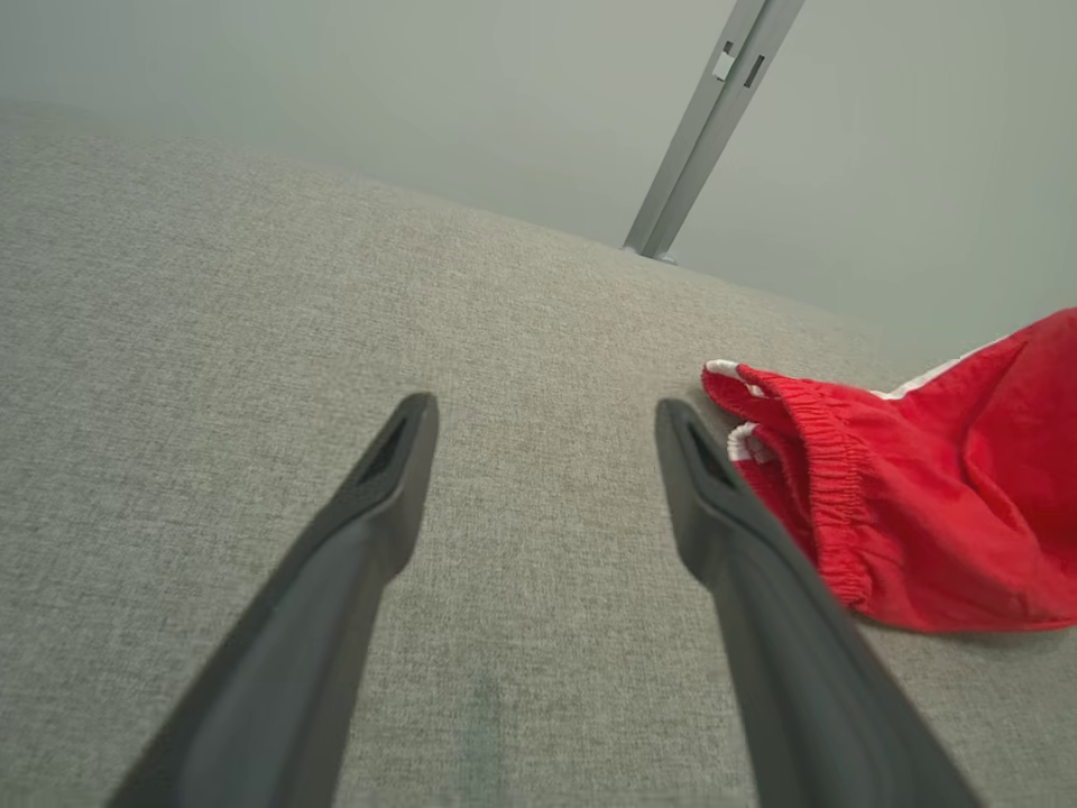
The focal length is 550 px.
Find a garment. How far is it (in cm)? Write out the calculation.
Location: (991, 495)
Endpoints: (982, 348), (1046, 628)
Size in pixels = sqrt((1046 - 982)^2 + (628 - 348)^2) = 287 px
Real size: about 12.7 cm
Depth = focal length * real size / size in pixels = 550 * 12.7 / 287 = 24.3 cm
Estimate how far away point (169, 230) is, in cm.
24.1
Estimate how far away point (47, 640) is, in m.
0.125
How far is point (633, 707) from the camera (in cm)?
15.9
